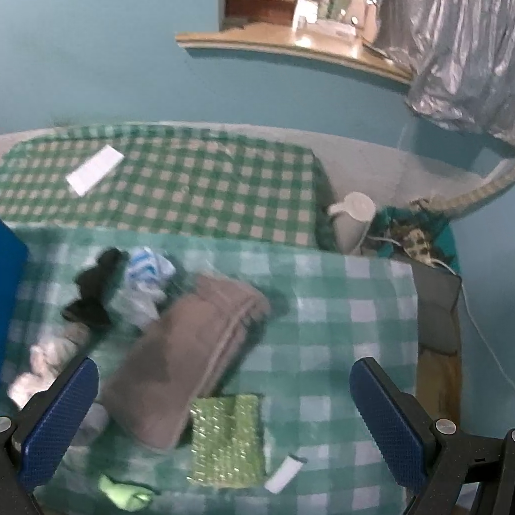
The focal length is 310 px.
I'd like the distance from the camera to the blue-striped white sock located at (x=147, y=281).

33.1cm

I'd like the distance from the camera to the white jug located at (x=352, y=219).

94.6cm

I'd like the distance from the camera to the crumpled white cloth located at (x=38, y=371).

30.2cm

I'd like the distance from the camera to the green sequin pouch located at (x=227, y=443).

28.7cm

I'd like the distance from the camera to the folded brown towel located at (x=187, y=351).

29.6cm

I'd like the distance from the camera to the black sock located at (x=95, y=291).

34.5cm

